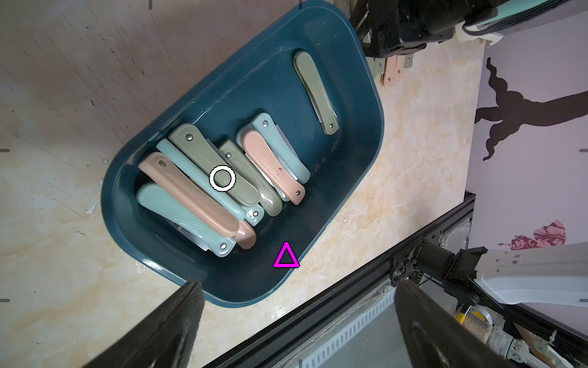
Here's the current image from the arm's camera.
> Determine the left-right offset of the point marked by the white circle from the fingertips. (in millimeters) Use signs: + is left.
65
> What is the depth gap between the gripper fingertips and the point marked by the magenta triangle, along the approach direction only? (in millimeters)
87
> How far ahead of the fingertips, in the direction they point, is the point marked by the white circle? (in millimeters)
103
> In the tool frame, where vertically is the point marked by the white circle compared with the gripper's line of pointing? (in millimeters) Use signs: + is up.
5
